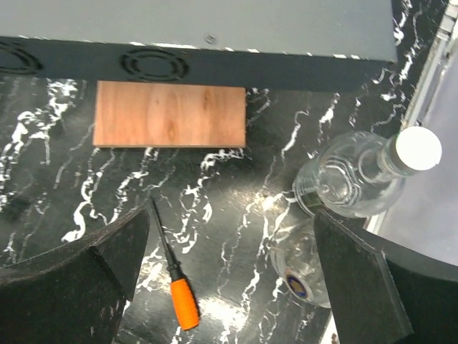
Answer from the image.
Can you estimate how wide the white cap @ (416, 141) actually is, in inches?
Approximately 1.3 in.
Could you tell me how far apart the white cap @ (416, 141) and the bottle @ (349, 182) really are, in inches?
Approximately 3.6 in.
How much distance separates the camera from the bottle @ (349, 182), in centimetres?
Approximately 30.8 cm.
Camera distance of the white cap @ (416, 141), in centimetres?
Approximately 22.3 cm.
